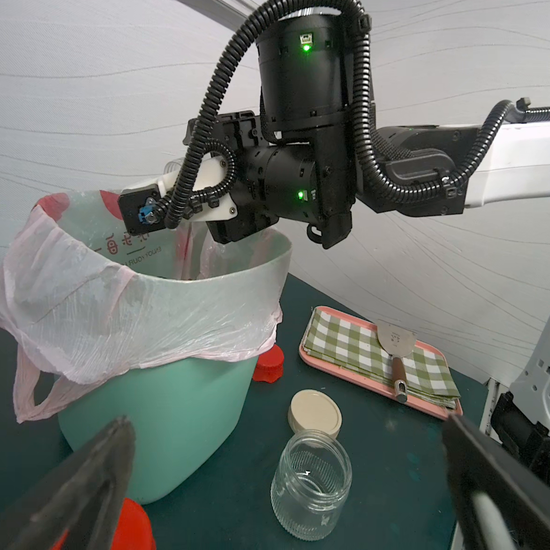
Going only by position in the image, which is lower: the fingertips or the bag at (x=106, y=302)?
The fingertips.

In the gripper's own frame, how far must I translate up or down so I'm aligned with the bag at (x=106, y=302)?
3.9 centimetres down.

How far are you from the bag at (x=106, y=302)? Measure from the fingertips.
18.3 centimetres.

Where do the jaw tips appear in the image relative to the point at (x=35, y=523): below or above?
Above.

